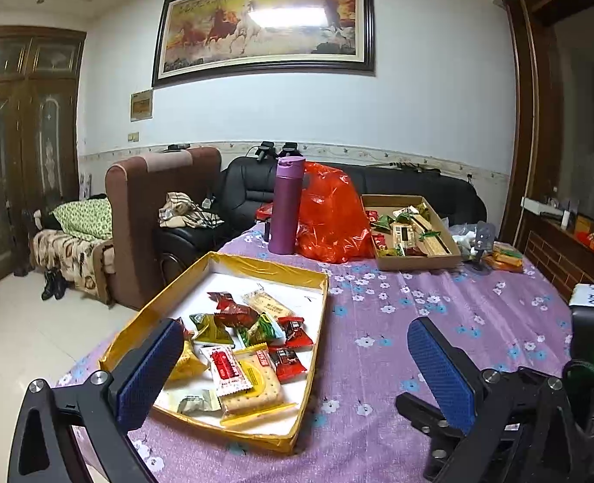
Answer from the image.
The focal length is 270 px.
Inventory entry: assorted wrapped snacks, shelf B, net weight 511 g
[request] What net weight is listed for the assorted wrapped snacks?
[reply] The listed net weight is 511 g.
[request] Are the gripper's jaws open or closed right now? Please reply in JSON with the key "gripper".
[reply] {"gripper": "open"}
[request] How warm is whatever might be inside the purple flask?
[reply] I can't tell the temperature of anything inside the flask from a photo.
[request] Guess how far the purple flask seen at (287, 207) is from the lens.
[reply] 0.6m
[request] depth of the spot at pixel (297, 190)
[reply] 0.6m
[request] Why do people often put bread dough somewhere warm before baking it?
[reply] Warmth helps the yeast work faster, so the dough rises well.
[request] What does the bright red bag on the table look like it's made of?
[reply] Thin plastic
